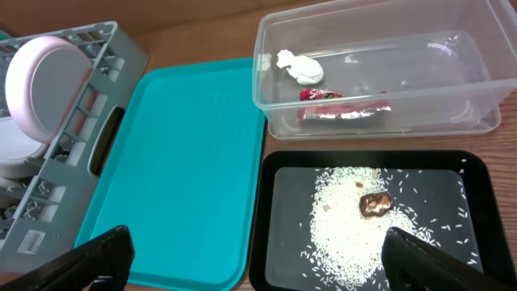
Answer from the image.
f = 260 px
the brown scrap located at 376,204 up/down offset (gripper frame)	Down: 13 cm
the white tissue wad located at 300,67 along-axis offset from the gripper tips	39 cm
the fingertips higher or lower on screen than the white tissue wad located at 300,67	Lower
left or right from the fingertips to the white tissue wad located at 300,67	Right
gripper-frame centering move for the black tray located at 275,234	Right: 2 cm / down: 19 cm
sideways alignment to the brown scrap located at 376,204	Right: 15 cm
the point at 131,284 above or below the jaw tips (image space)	Below
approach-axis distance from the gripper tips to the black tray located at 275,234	21 cm
